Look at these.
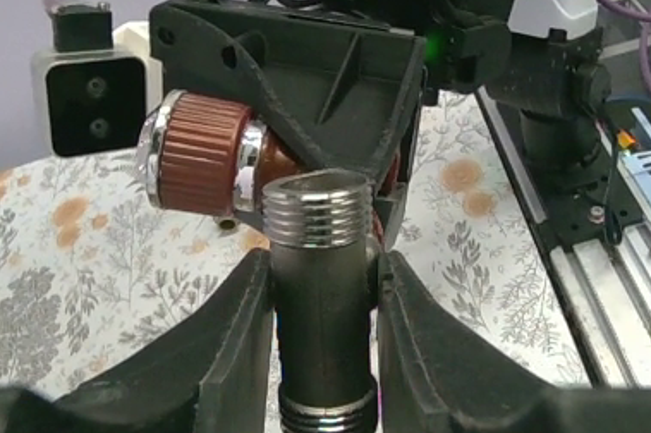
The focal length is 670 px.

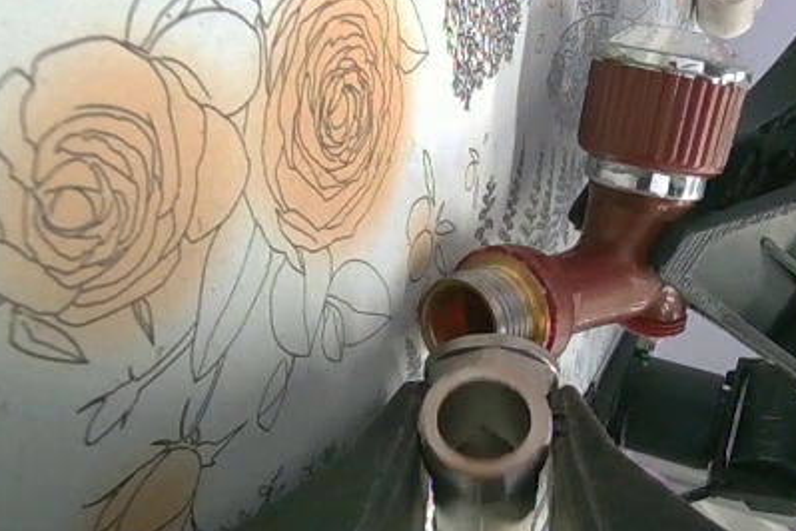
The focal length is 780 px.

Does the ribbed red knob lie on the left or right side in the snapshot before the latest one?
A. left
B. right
A
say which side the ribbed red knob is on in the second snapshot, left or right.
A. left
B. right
B
